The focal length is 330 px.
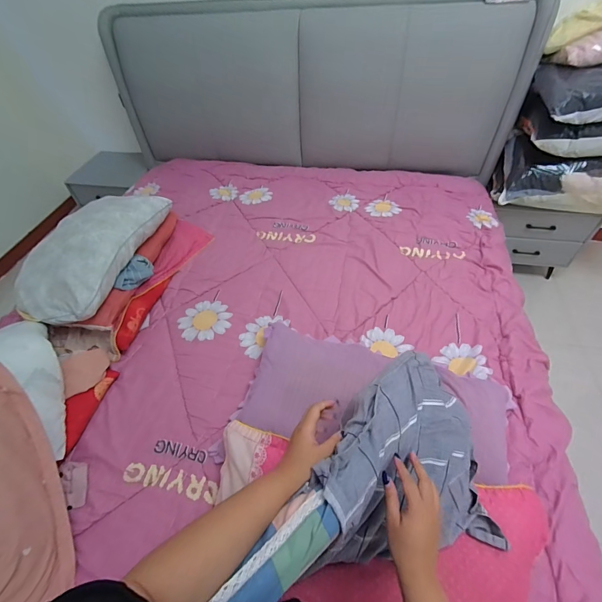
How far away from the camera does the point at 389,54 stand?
132.5 centimetres

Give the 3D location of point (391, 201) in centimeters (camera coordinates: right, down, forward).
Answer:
(40.1, -44.8, 147.1)

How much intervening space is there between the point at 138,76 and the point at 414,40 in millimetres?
1244

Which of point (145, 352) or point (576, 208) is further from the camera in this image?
point (576, 208)

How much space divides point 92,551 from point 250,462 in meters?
0.423

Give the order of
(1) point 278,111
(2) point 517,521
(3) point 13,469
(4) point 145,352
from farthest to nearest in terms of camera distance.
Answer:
(1) point 278,111 → (4) point 145,352 → (3) point 13,469 → (2) point 517,521

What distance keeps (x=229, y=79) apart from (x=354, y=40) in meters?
0.617

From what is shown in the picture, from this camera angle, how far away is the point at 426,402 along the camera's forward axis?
1.804 ft

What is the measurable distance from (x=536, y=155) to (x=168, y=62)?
5.544 ft

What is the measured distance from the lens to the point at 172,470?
2.721 feet

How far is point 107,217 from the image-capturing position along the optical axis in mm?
1047

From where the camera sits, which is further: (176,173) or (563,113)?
(176,173)

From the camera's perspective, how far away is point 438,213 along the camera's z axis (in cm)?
139.1

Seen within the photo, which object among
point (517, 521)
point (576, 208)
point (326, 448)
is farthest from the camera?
point (576, 208)

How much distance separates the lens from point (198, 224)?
139.5cm

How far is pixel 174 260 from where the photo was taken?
1237mm

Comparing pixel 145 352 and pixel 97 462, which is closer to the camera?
pixel 97 462

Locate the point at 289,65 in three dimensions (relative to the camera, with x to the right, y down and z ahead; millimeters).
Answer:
(-53, -1046, 1436)

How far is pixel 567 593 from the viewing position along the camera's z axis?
2.120ft

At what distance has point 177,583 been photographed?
360mm

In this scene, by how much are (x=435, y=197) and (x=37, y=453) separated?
1611mm

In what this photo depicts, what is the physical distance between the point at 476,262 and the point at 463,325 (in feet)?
0.980

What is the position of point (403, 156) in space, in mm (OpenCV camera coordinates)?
(485, -691, 1570)
